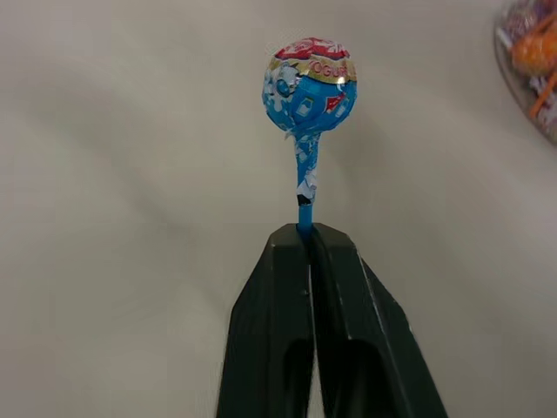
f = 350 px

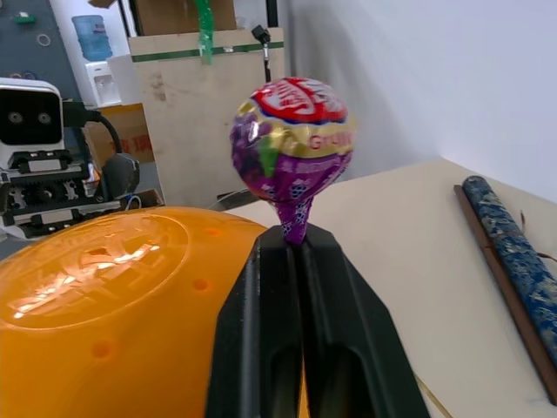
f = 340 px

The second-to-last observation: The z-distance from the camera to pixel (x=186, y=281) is 12 cm.
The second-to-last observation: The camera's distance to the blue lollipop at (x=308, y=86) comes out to 9 cm.
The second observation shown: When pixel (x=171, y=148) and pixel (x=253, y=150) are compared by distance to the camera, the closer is pixel (x=253, y=150).
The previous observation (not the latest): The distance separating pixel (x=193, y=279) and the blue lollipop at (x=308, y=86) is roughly 8 cm.
